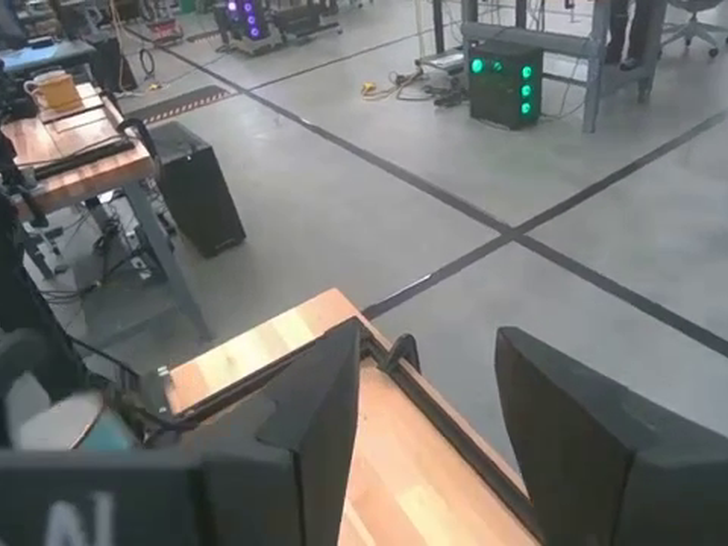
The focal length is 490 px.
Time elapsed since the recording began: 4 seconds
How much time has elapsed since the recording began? 4 seconds have elapsed since the recording began.
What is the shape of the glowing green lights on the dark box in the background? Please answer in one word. Round
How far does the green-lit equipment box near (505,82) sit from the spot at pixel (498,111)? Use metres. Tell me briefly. About 0.22 metres.
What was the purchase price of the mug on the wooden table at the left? The photo cannot show that.
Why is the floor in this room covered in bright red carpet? It is not; the floor is plain grey.
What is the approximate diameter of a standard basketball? About 24 centimetres.
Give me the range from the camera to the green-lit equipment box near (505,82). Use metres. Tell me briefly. 3.34 metres or so.
